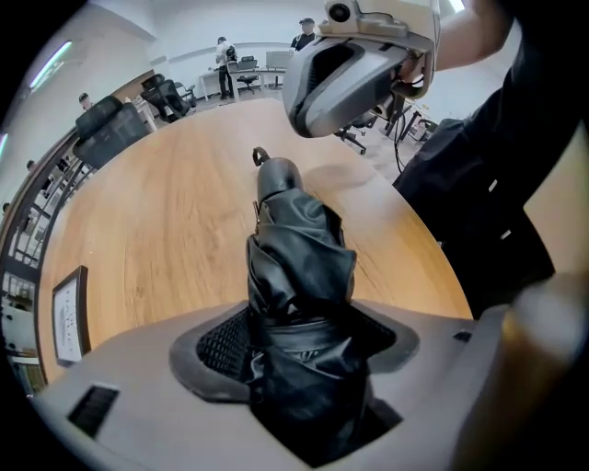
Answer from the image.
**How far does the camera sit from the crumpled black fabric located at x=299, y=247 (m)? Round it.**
0.08 m

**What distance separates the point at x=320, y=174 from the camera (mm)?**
175 mm

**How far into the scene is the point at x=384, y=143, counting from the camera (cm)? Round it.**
176 cm

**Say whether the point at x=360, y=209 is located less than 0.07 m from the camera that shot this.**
No

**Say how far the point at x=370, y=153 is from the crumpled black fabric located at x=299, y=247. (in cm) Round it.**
204 cm

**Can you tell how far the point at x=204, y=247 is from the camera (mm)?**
116 mm

